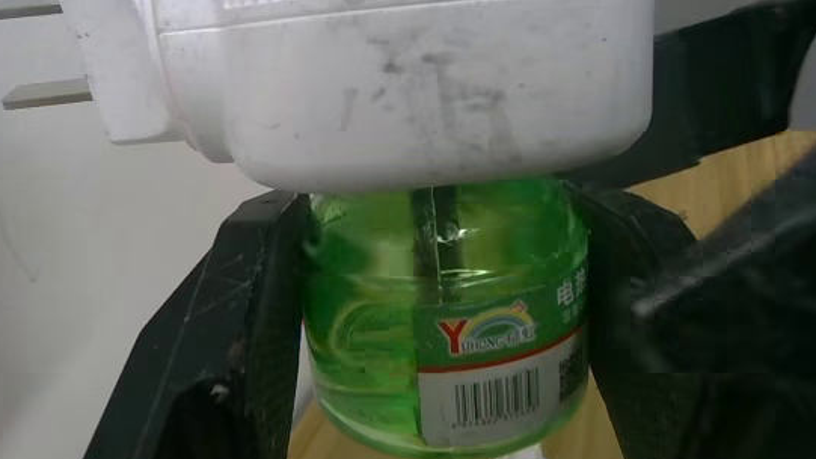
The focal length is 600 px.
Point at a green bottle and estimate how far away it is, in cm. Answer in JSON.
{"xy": [444, 298], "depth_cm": 6.9}
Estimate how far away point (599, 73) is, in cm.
5.8
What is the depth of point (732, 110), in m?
0.111
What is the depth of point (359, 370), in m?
0.077
